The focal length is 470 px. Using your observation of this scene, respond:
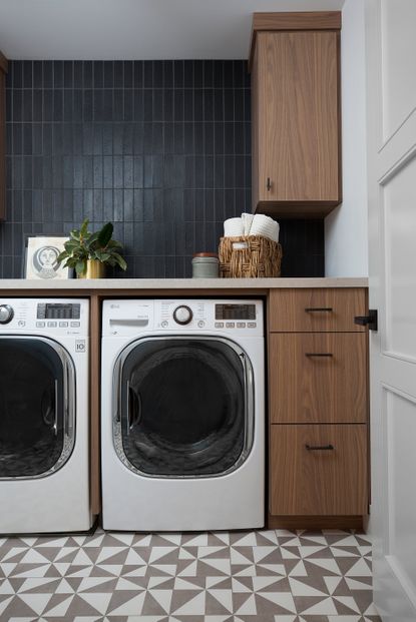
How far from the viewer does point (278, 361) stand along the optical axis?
5.76 ft

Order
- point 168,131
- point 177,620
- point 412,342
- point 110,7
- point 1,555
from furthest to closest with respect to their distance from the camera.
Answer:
point 168,131, point 110,7, point 1,555, point 177,620, point 412,342

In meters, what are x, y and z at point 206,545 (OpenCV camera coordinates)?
(0.00, 0.85, 1.70)

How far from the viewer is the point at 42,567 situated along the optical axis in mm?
1568

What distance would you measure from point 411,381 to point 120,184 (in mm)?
1893

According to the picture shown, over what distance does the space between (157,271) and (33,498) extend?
1.23 metres

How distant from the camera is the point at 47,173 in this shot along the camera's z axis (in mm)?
2469

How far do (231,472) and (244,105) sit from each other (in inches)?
72.1

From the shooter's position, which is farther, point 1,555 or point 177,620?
point 1,555

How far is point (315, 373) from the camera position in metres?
1.75

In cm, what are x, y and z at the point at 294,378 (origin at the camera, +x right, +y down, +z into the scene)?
(32, 25, 175)

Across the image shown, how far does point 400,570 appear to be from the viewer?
3.63ft

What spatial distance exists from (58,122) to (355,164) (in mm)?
1543

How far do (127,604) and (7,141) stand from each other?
2227mm

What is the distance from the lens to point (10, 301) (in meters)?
1.75

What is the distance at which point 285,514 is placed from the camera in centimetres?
174

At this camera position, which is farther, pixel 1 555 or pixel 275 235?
pixel 275 235

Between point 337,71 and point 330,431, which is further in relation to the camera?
point 337,71

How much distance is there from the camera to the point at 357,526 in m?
1.81

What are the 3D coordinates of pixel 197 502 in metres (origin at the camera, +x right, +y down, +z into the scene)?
(-0.04, 0.72, 1.76)

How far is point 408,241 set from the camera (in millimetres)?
1031

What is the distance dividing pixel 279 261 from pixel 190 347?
0.65m

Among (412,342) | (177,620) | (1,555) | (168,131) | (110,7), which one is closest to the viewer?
(412,342)
